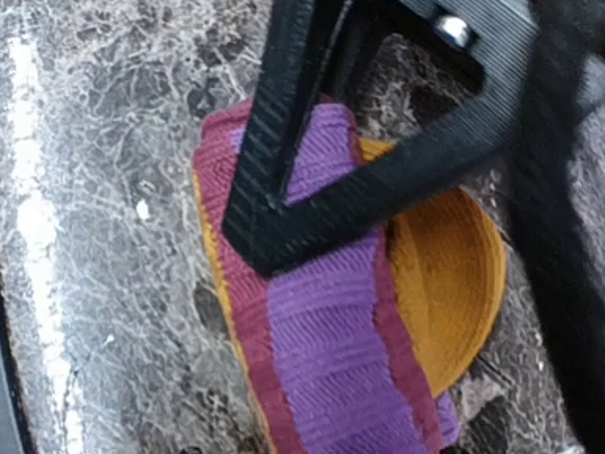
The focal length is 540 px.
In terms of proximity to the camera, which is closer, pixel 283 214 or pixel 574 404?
pixel 283 214

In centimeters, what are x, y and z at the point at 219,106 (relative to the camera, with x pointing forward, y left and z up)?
(14.3, 2.3, 3.3)

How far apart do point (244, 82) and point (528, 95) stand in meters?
0.088

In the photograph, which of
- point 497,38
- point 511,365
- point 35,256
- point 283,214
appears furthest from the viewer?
point 511,365

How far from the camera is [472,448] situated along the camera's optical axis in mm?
144

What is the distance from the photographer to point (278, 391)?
0.343ft

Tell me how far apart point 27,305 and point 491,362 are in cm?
13.0

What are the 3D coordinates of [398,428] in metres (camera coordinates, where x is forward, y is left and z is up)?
(0.102, -0.019, -0.040)

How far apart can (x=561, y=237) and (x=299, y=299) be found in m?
0.100

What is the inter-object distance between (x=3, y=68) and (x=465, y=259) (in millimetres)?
138

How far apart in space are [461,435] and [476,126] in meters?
0.100

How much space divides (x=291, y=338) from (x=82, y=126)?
3.18 inches

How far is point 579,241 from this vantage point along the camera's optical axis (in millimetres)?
161

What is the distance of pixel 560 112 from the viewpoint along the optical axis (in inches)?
2.94

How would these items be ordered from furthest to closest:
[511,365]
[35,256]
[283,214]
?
[511,365] → [35,256] → [283,214]

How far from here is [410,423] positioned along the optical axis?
103 mm

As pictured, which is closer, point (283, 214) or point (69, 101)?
point (283, 214)

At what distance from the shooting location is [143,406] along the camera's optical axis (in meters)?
0.128

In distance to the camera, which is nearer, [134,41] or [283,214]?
[283,214]

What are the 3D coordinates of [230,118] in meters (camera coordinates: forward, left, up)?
(0.119, 0.016, 0.024)

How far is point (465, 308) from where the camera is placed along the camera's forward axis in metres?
0.136

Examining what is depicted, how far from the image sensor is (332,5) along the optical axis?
9.5 cm

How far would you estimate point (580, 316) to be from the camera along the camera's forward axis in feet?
0.517
